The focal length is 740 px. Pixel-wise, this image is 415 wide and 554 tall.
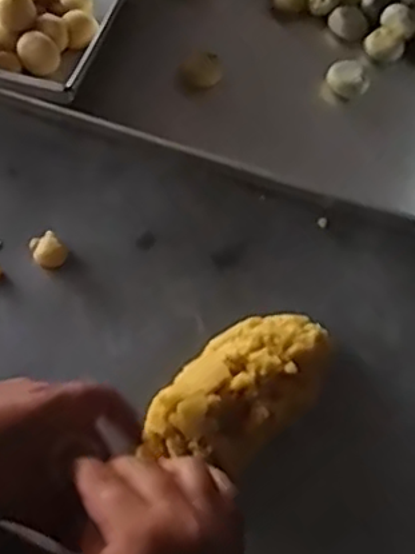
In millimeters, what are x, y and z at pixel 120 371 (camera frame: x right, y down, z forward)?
(-68, 71, 582)

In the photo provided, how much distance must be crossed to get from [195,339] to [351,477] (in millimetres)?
147

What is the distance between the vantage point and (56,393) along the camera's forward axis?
44.9 centimetres

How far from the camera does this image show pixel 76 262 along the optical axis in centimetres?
61.7

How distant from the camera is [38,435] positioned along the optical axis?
442mm

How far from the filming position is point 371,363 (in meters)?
0.60

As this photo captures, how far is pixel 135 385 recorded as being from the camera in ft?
1.90

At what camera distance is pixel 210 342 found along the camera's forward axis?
1.893 ft

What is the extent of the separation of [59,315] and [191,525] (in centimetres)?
24.0

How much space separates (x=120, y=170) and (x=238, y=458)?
26.9 centimetres

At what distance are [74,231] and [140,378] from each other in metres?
0.14

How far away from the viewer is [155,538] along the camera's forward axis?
391mm

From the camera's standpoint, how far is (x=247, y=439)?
544mm

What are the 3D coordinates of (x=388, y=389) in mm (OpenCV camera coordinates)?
(135, 81, 594)

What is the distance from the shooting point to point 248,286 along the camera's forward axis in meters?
0.62

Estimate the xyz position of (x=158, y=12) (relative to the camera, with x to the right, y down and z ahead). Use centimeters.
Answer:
(-5.1, -27.5, 74.1)
